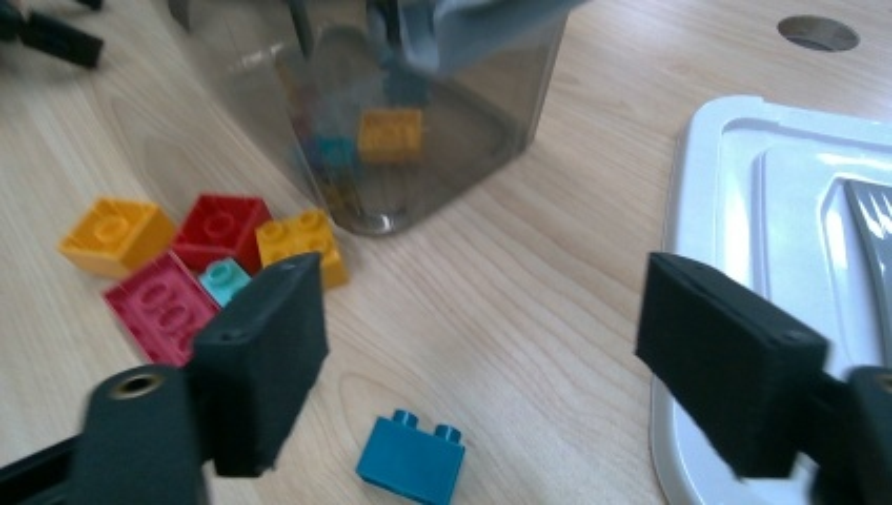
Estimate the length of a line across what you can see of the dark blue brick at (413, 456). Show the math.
Real span ≈ 3.2 cm
Edges: (367, 440), (458, 472)
Span in pixels = √((458 - 367)² + (472 - 440)²) = 96 px
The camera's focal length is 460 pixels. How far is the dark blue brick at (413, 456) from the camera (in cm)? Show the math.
Depth = focal length · real span / span in pixels = 460 · 3.2 / 96 = 15.3 cm
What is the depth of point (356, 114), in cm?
15.3
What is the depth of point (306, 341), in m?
0.085
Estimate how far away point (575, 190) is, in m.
0.235
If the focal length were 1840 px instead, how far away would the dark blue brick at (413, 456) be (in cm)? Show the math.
Depth = focal length · real span / span in pixels = 1840 · 3.2 / 96 = 61.3 cm
